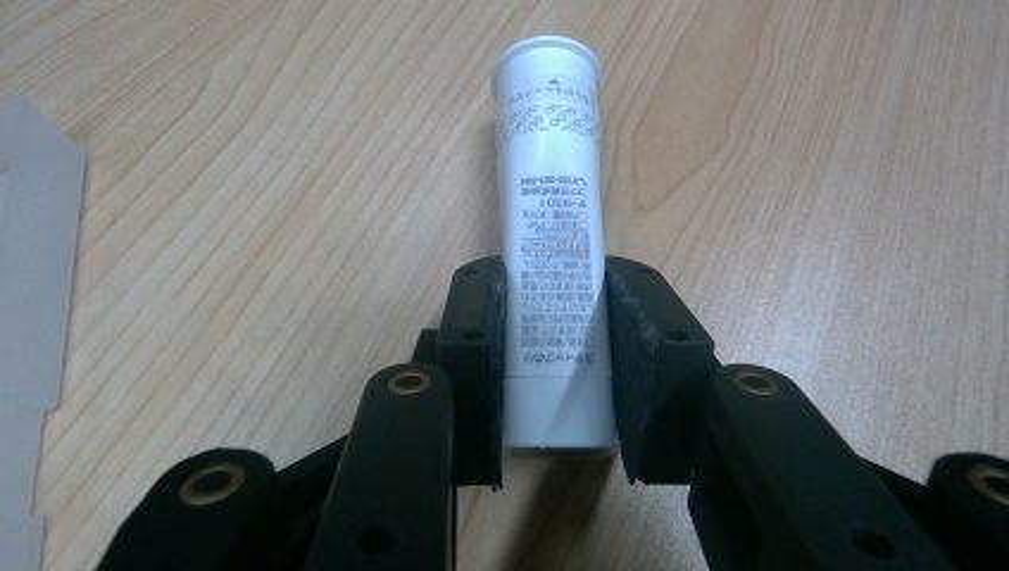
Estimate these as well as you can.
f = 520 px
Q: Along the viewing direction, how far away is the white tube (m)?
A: 0.087 meters
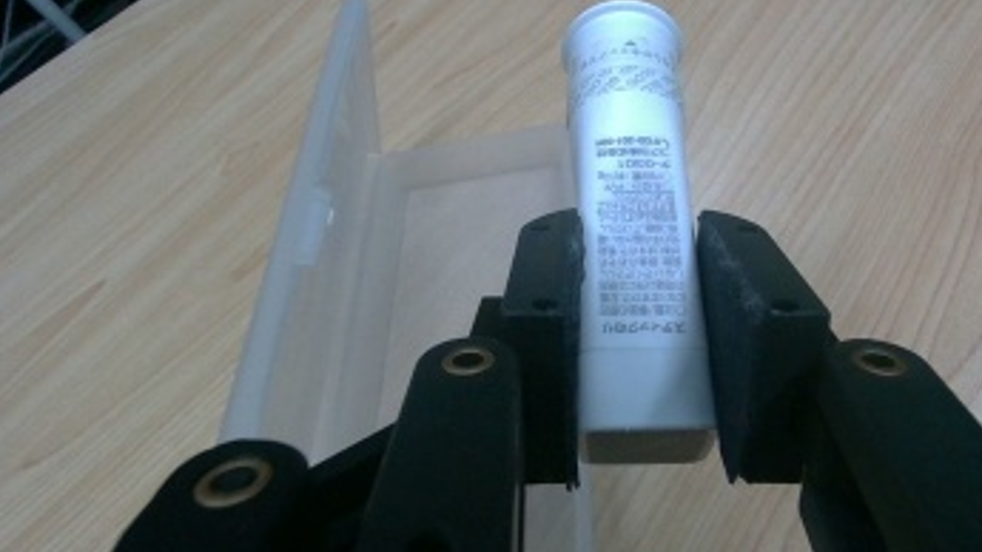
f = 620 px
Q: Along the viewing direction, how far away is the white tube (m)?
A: 0.090 meters
